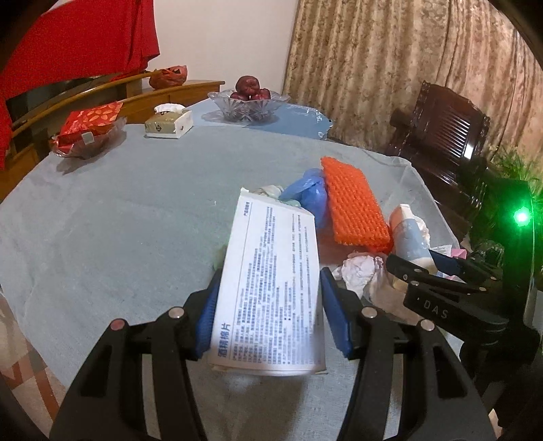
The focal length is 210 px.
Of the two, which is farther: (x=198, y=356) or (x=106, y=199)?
(x=106, y=199)

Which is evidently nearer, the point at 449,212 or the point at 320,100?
the point at 449,212

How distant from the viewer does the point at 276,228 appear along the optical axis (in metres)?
0.130

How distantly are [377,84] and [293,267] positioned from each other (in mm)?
2256

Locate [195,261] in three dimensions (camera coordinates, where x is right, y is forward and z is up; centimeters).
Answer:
(-8.3, 21.2, -4.2)

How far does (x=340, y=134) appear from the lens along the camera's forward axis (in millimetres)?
2100

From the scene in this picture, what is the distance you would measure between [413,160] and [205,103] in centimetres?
122.3

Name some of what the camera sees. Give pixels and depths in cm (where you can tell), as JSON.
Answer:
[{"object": "glass fruit bowl", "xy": [247, 104]}, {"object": "grey tablecloth", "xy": [118, 220], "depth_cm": 23.8}, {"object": "tissue box", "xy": [168, 123], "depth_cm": 43.9}]

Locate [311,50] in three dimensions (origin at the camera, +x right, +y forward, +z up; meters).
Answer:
(0.432, 1.731, 1.952)

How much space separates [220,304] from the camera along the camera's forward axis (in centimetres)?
8.8

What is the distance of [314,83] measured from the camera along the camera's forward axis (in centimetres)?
194.9

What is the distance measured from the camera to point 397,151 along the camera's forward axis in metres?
1.099

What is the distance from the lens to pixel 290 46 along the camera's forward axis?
1.844 m

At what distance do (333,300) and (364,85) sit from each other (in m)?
2.299

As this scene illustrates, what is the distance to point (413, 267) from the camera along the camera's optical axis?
151 millimetres

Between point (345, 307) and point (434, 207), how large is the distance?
1.179 feet

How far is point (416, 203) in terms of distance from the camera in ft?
1.115
